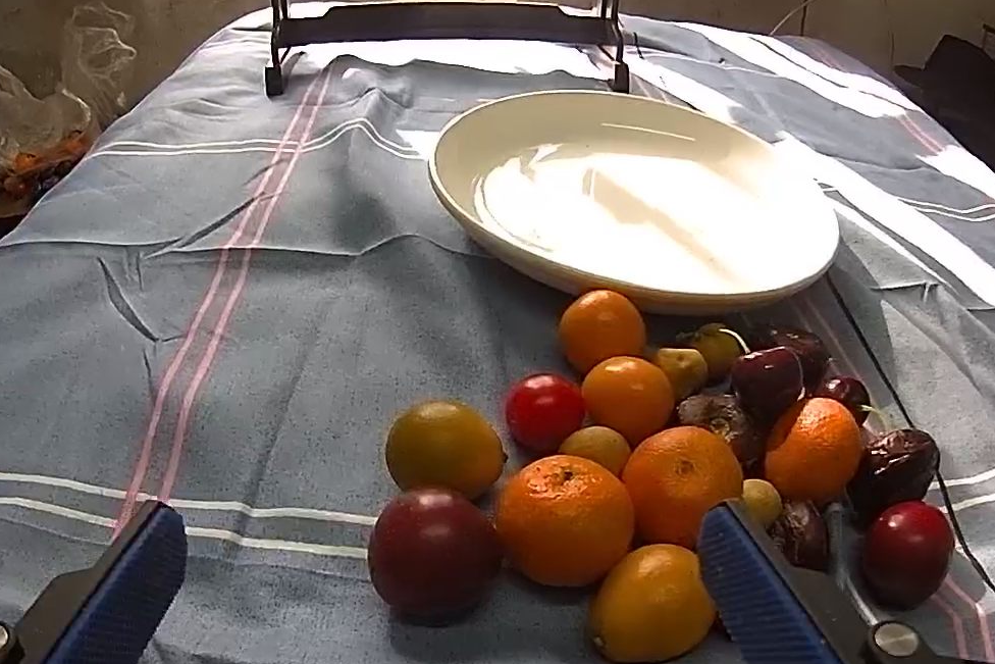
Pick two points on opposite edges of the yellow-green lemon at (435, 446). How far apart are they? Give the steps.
Actual span ≈ 4.2 cm
Endpoints: (386, 439), (505, 456)
Span in the image = sqrt((505 - 386)^2 + (456 - 439)^2) = 120 px
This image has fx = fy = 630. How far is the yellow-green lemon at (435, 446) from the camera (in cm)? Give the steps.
Depth = focal length * actual span / span in the image = 630 * 4.2 / 120 = 22.1 cm
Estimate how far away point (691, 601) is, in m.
0.163
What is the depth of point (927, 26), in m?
1.081
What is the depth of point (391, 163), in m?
0.423
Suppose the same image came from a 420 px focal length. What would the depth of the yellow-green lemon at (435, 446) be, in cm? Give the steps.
Depth = focal length * actual span / span in the image = 420 * 4.2 / 120 = 14.7 cm
